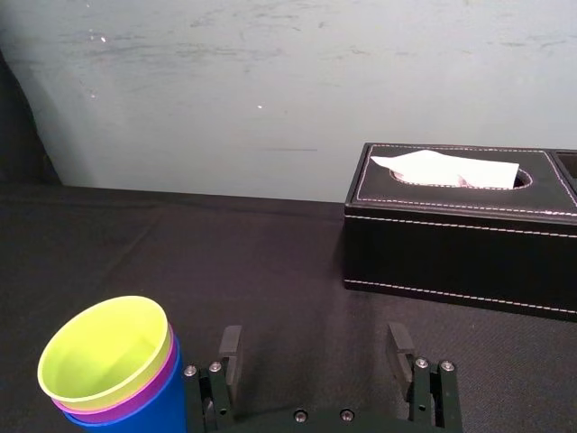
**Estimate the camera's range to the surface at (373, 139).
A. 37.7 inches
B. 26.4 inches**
B. 26.4 inches

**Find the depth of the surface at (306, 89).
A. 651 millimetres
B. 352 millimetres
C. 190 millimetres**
A. 651 millimetres

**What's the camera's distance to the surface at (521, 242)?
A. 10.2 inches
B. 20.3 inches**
A. 10.2 inches

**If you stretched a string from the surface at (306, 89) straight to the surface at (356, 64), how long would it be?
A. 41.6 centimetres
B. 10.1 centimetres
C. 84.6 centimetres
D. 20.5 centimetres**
B. 10.1 centimetres

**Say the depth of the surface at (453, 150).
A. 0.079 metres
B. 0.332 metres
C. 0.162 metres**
B. 0.332 metres

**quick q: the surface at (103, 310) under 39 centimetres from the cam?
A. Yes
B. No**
A. Yes

